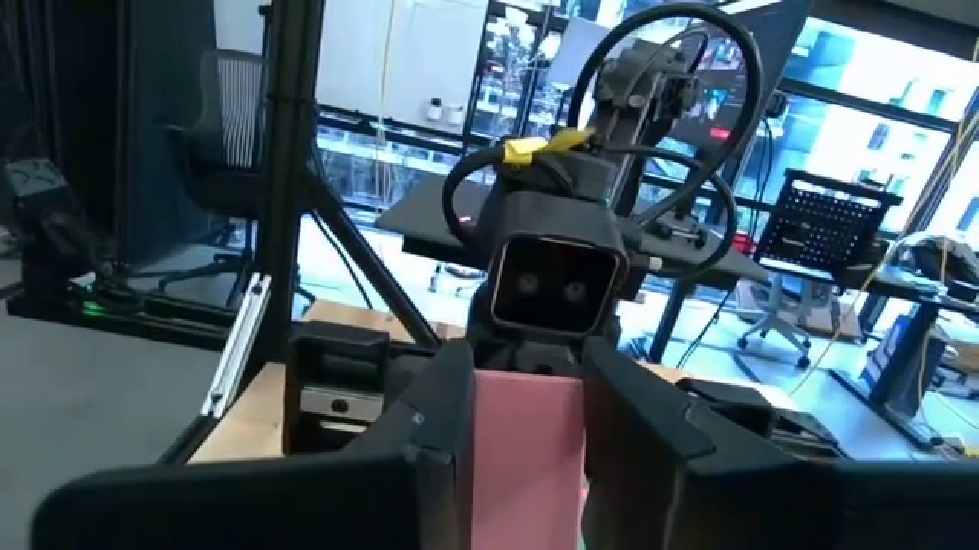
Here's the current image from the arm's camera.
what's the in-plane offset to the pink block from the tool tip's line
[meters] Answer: left 0.005; down 0.014
